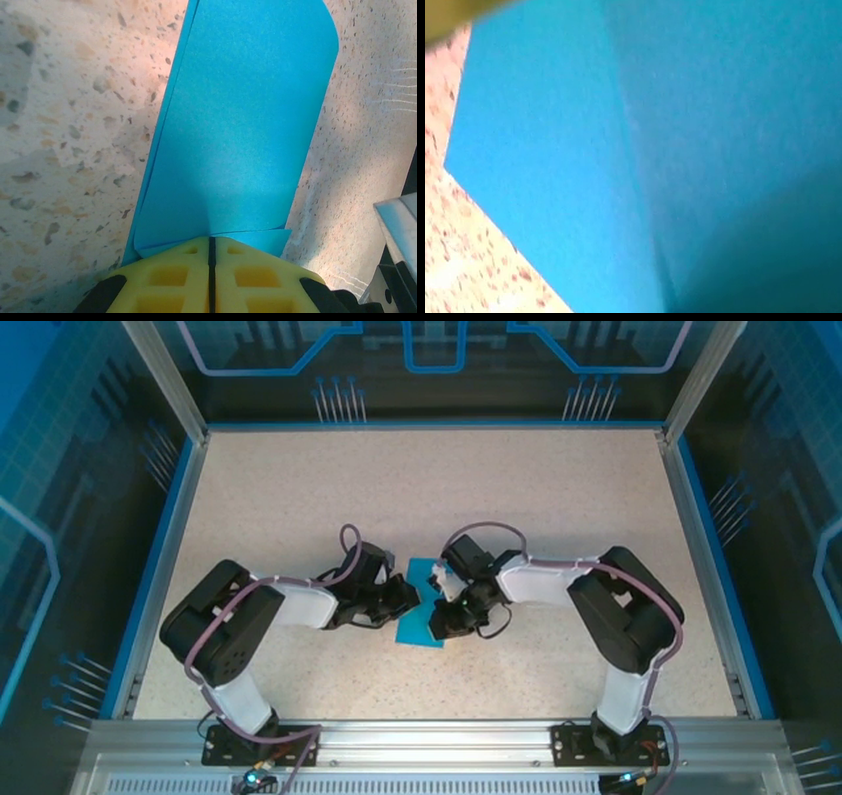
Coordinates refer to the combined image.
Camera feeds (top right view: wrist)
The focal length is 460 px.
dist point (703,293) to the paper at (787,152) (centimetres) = 3
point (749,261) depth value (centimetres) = 7
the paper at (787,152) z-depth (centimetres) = 6
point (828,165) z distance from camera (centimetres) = 6
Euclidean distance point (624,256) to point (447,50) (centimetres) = 6
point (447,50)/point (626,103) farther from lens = point (447,50)
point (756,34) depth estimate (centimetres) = 6
